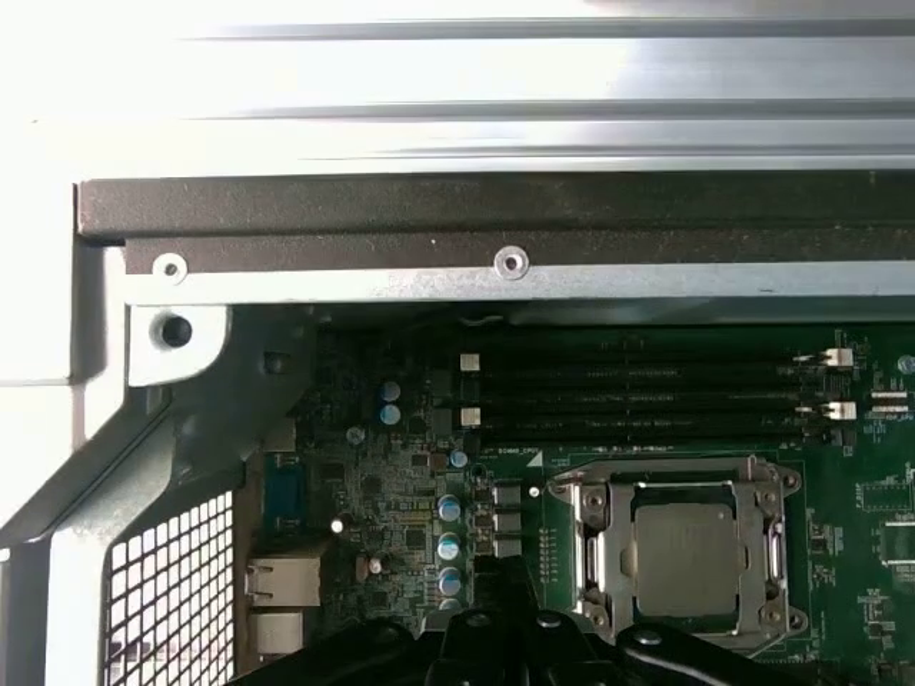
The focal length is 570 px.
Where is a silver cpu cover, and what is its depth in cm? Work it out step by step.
Position in the image: (678, 535)
Edges: (575, 560), (785, 552)
Apparent span = √((785 − 575)² + (560 − 552)²) = 210 px
Real span ≈ 8.4 cm
Distance = focal length × real span ÷ apparent span = 570 × 8.4 ÷ 210 = 22.8 cm
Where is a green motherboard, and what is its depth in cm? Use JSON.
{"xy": [439, 435], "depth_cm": 22.8}
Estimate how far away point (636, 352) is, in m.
0.230
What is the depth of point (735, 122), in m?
0.258
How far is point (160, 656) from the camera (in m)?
0.143
